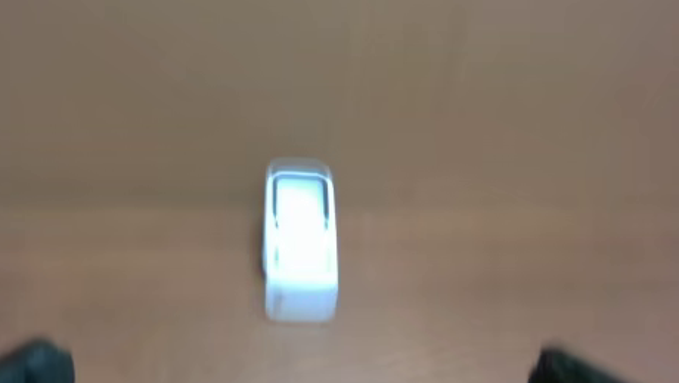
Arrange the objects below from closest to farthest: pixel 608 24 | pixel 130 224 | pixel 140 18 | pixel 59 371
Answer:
1. pixel 59 371
2. pixel 140 18
3. pixel 608 24
4. pixel 130 224

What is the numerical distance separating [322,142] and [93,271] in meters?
0.35

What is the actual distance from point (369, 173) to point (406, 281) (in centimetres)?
16.0

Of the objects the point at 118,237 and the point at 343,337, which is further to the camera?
the point at 118,237

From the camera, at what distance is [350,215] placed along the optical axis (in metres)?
0.73

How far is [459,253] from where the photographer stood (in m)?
0.75

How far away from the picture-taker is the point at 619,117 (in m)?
0.71

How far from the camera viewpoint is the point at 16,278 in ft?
1.86

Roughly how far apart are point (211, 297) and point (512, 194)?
1.567ft

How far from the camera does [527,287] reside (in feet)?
2.33

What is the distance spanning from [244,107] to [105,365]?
1.122ft

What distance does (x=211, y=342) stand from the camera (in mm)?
546

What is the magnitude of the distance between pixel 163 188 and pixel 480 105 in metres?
0.45

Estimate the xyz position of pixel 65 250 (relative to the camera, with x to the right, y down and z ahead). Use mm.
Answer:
(-373, 81, 620)

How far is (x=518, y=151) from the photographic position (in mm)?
715

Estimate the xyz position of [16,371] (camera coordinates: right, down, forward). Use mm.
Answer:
(-54, 30, 75)

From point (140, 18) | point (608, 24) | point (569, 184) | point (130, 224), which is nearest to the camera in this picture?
point (140, 18)

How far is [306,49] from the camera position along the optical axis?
1.870 feet

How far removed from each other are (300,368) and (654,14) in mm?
601

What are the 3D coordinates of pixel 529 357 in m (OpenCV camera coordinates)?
(0.232, 0.204, 0.608)

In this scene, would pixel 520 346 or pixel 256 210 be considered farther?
pixel 256 210

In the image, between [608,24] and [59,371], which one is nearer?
[59,371]

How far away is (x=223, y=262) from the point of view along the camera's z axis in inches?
25.63
